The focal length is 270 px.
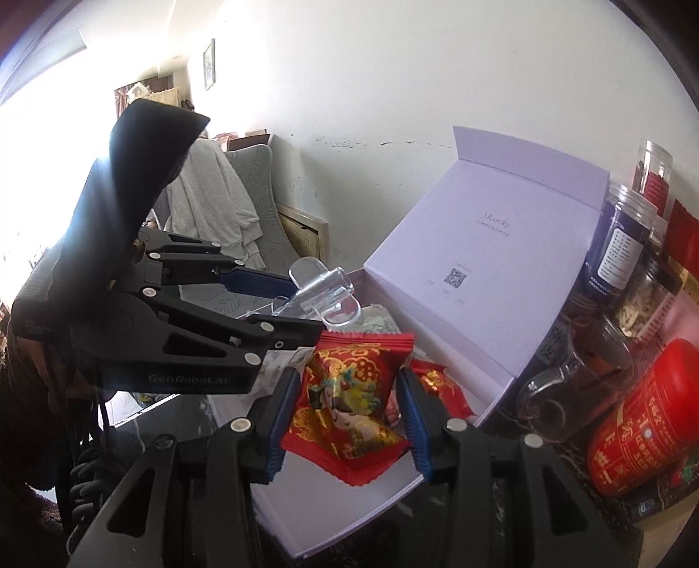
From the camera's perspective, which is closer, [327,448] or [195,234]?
[327,448]

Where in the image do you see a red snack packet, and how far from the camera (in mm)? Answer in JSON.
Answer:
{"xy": [350, 402], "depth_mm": 97}

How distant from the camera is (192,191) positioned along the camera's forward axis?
652mm

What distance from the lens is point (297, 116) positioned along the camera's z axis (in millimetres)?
715

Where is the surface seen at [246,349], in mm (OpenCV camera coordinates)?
(-47, 22, 118)

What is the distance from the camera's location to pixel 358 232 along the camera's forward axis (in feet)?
2.413

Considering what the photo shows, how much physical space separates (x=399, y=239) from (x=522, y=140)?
0.207 meters

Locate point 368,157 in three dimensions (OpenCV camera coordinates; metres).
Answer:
(0.049, -0.350, 0.585)

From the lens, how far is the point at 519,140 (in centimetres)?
23.0

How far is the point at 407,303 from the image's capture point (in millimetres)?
290

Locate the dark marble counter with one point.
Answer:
(612,516)

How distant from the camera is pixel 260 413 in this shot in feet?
0.279

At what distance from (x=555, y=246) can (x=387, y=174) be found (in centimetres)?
44.0

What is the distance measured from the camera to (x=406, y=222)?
1.077 ft

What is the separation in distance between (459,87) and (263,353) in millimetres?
511

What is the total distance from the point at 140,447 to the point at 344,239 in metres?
0.734

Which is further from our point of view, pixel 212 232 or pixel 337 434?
pixel 212 232

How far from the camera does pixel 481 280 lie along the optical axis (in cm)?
24.7

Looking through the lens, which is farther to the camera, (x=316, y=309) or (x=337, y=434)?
(x=316, y=309)
